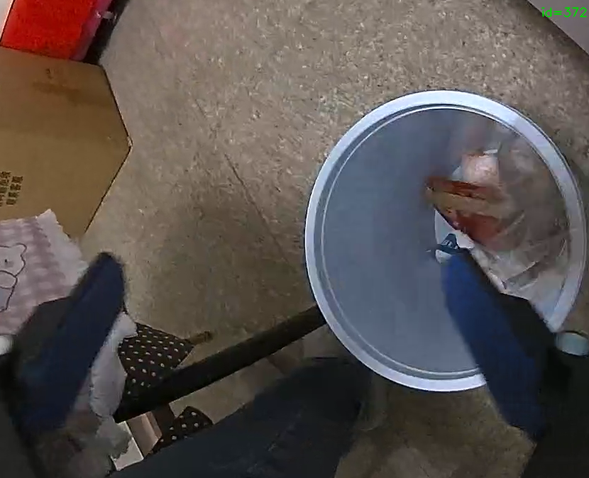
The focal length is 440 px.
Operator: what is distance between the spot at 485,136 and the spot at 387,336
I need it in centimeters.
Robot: I get 26.7 cm.
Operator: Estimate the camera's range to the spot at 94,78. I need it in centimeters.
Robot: Looks like 112.1 cm.
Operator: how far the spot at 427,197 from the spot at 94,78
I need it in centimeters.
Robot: It's about 103.3 cm.
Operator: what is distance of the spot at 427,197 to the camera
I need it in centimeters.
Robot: I'd say 54.8 cm.
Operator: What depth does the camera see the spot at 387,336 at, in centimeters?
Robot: Estimated at 40.6 cm.
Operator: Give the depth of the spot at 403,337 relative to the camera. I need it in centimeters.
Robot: Roughly 41.4 cm.
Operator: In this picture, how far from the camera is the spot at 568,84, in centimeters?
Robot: Its depth is about 45.7 cm.
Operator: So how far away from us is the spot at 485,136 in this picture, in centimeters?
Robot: That's 48.3 cm.
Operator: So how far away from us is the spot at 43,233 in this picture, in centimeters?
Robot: The camera is 48.9 cm from the spot at 43,233.
